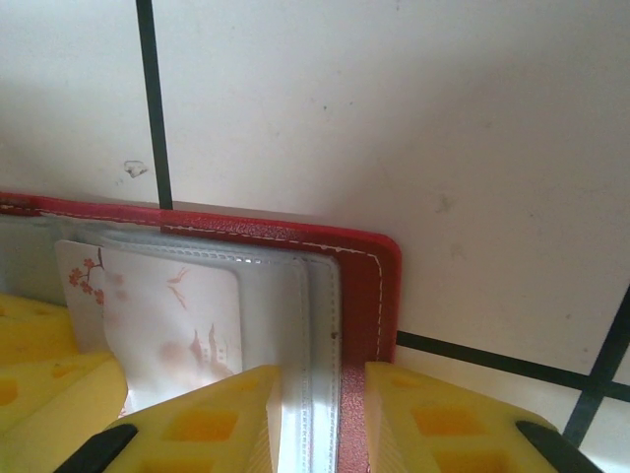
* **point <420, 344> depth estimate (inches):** 3.4
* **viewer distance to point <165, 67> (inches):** 3.2
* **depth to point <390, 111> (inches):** 2.8
